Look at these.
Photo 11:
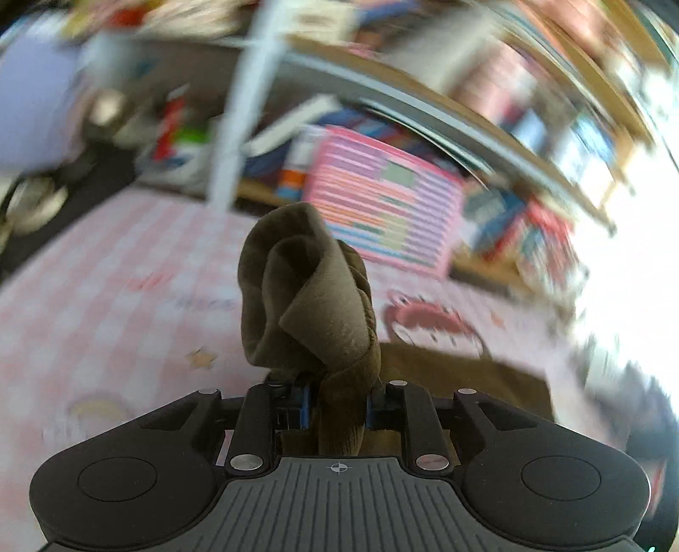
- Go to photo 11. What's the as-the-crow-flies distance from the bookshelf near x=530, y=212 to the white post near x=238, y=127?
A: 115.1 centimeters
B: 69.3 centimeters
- B
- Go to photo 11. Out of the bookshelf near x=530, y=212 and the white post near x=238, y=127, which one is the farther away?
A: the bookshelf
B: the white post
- A
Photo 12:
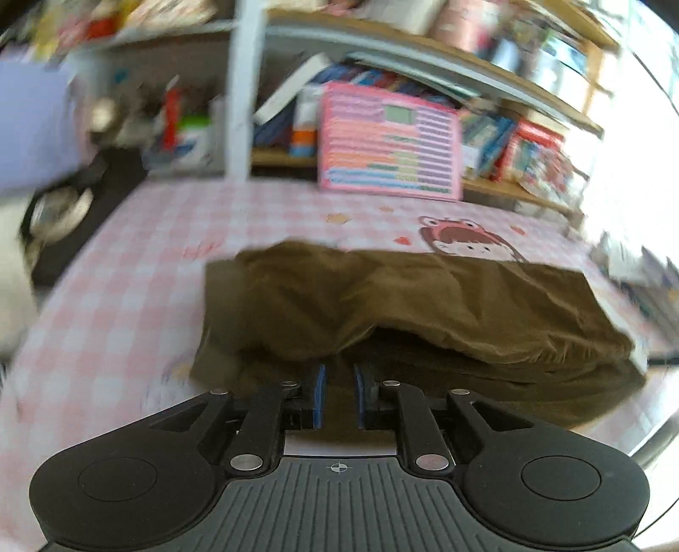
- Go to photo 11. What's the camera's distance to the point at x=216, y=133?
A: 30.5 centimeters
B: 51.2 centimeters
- B
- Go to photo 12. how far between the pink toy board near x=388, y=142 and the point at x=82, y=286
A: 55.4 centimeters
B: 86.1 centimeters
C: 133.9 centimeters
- A
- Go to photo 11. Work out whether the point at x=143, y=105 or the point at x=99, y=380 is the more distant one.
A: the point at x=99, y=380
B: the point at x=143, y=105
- B
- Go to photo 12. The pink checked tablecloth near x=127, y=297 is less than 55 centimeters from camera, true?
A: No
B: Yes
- B
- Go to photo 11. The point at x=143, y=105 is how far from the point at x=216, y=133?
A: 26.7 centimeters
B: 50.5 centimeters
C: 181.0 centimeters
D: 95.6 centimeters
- A
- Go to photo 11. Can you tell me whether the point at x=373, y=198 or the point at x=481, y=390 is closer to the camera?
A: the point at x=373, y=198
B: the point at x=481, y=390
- B
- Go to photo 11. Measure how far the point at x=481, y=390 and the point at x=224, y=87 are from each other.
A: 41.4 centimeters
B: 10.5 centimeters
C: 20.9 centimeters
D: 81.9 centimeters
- D
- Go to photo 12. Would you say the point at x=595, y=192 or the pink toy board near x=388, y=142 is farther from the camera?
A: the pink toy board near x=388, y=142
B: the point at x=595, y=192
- B
